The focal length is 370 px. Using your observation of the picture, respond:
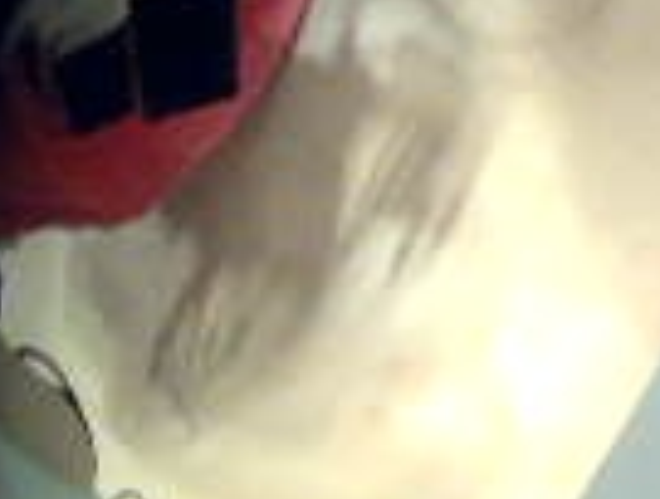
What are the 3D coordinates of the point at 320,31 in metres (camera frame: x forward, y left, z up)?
(0.137, 0.013, 0.075)

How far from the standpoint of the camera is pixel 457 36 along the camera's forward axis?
12.7 centimetres

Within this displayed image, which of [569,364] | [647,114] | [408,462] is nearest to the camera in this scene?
[647,114]

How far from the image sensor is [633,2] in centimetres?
10.8

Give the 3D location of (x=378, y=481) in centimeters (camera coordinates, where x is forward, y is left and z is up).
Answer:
(16.8, -1.1, -10.7)

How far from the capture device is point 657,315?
0.422 feet

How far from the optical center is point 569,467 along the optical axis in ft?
0.504

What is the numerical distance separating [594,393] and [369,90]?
171 millimetres

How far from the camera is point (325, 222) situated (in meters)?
0.147

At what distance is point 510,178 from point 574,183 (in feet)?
0.091

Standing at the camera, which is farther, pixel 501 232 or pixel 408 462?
pixel 408 462

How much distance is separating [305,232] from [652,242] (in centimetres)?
15.0

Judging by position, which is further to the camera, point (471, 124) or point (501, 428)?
point (501, 428)

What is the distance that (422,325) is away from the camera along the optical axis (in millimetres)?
149

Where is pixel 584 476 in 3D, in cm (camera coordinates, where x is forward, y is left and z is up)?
(15.5, -12.5, -13.5)

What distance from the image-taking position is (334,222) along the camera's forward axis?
14.7 cm

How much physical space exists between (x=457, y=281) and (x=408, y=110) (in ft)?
0.219

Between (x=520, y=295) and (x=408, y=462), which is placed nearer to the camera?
(x=520, y=295)

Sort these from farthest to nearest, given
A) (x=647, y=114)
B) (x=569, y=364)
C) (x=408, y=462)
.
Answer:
(x=408, y=462) > (x=569, y=364) > (x=647, y=114)

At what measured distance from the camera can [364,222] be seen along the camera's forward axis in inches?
5.72

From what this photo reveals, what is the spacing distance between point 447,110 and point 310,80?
5.0 cm

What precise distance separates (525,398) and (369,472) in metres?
0.083

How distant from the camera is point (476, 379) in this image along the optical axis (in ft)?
0.493
